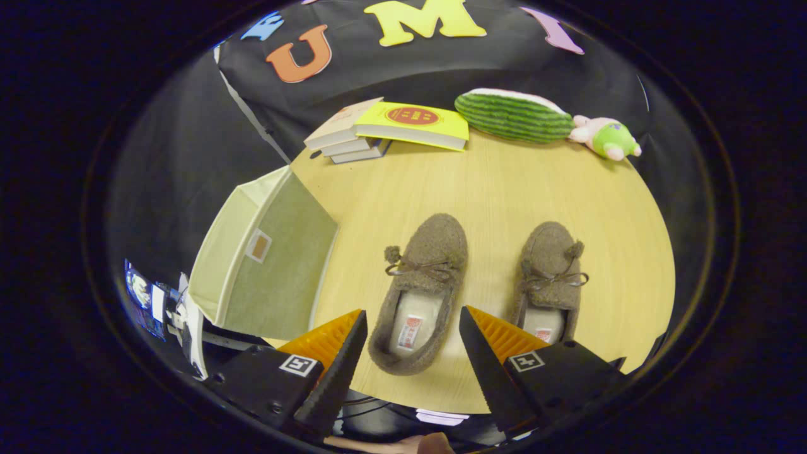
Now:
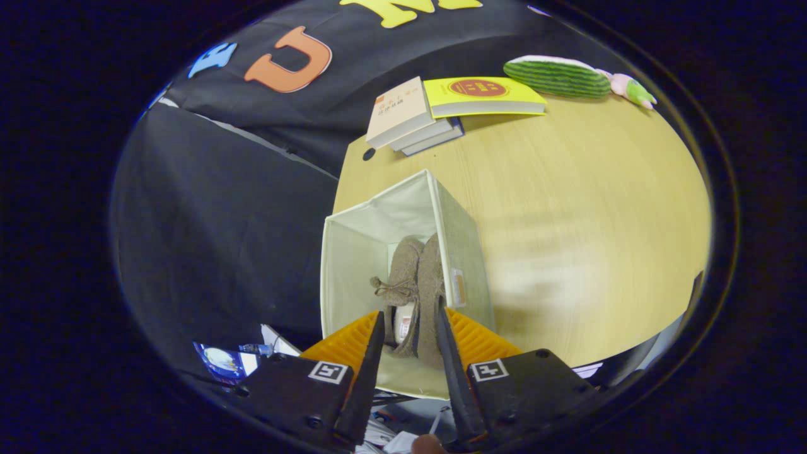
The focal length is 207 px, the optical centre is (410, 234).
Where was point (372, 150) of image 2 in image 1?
[319, 151]
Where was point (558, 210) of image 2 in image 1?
[405, 234]
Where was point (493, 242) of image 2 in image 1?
[337, 246]
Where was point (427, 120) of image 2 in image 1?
[350, 136]
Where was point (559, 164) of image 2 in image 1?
[438, 195]
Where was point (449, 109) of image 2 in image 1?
[370, 130]
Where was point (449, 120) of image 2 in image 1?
[368, 139]
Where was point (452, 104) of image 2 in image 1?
[373, 125]
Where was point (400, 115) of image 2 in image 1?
[337, 127]
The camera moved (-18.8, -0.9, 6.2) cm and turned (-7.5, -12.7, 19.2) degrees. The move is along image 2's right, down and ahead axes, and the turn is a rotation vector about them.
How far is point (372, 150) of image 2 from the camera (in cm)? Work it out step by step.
Match in image 1: (319, 151)
Lens distortion: too large to triangulate
Depth by eye: about 68.0 cm
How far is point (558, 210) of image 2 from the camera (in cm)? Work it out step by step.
Match in image 1: (405, 234)
Lens distortion: too large to triangulate
Depth by eye: about 28.4 cm
